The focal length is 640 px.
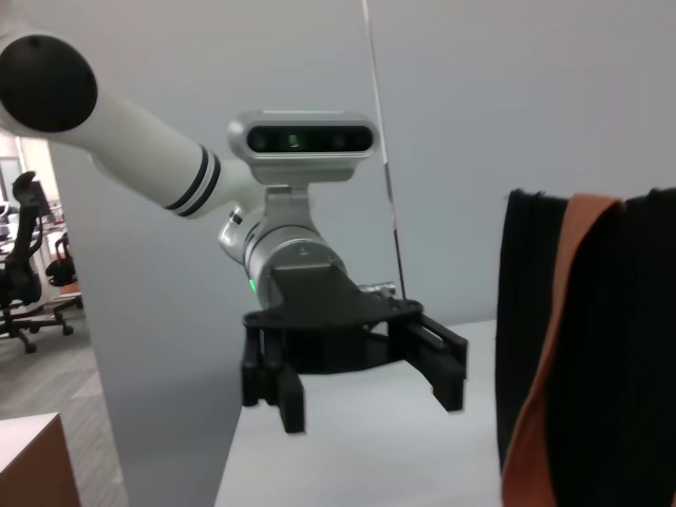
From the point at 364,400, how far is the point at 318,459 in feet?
0.358

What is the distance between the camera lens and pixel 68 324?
4.124 meters

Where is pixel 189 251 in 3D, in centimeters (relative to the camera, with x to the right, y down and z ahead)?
(-19.2, -0.4, 78.9)

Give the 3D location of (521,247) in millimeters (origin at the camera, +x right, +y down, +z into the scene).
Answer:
(85, -4, 311)

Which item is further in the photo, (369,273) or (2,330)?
(2,330)

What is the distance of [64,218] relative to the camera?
78.0cm

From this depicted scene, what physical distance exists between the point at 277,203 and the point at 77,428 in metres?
2.292

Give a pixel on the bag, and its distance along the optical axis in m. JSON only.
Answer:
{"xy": [612, 350], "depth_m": 0.266}

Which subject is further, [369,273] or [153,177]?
[369,273]

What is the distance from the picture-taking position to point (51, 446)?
3.926 ft

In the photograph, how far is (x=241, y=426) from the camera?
0.585 meters

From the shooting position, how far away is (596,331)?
27.3 centimetres

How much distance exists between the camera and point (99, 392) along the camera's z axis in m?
2.778

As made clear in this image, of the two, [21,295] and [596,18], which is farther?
[21,295]

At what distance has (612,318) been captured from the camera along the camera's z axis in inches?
10.50

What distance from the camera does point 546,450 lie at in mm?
293

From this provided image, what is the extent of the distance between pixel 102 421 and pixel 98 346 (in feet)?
5.940

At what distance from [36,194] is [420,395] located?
432.0 cm
